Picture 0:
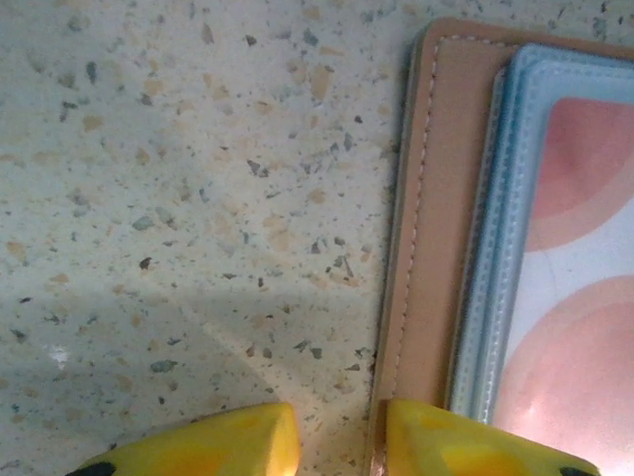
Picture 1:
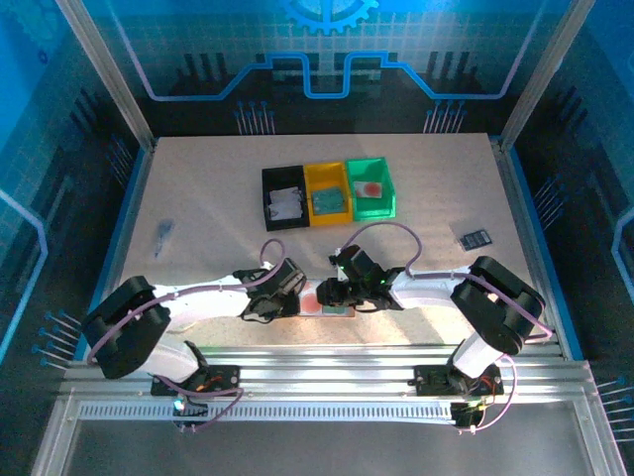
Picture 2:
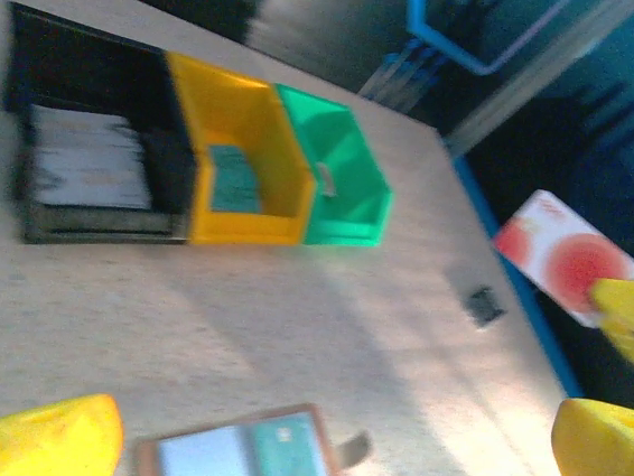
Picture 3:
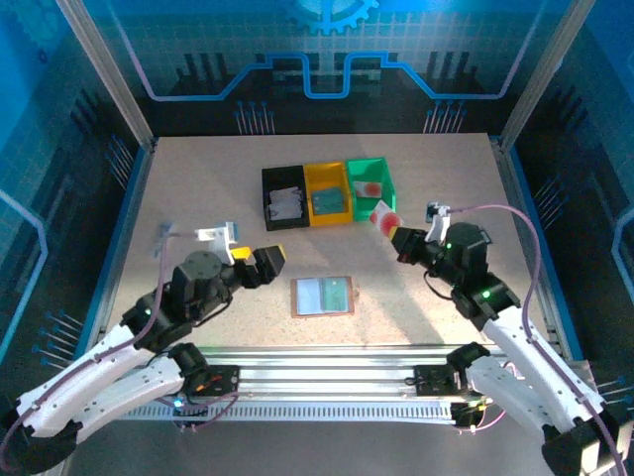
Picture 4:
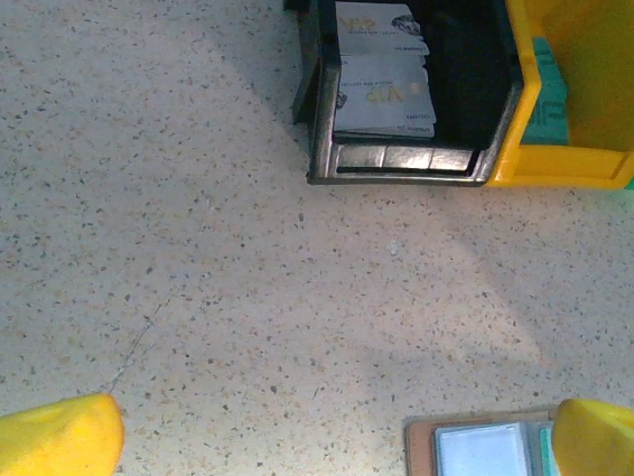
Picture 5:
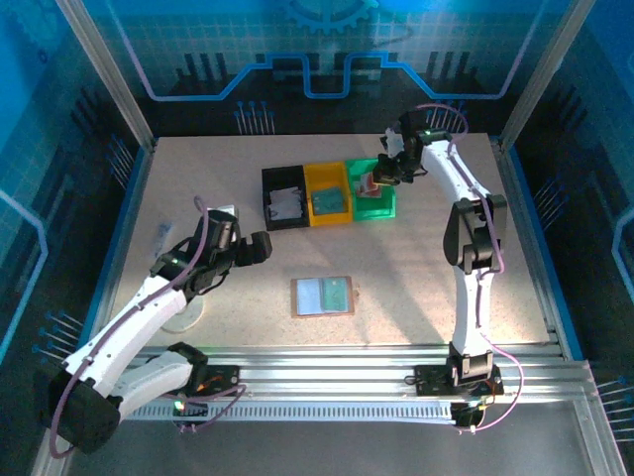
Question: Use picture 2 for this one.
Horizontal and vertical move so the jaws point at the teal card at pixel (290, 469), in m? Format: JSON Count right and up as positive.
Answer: {"right_m": -0.034, "up_m": -0.226}

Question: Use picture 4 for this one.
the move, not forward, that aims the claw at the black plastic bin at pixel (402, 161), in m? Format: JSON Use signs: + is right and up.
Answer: {"right_m": 0.039, "up_m": 0.008}

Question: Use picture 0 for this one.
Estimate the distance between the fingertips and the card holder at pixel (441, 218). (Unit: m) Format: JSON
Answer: {"result_m": 0.048}

